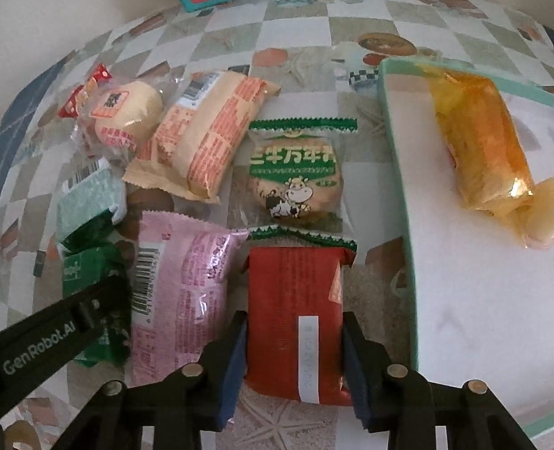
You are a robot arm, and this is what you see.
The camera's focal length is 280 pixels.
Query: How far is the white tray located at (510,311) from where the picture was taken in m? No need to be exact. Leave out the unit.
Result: 0.11
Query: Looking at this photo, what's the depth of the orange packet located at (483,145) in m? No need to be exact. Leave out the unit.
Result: 0.10
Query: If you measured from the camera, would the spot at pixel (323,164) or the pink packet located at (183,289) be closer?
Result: pink packet located at (183,289)
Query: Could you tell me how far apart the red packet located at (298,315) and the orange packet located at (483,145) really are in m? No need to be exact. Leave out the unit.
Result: 0.12
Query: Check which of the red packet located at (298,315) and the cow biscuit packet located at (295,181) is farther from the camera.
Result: cow biscuit packet
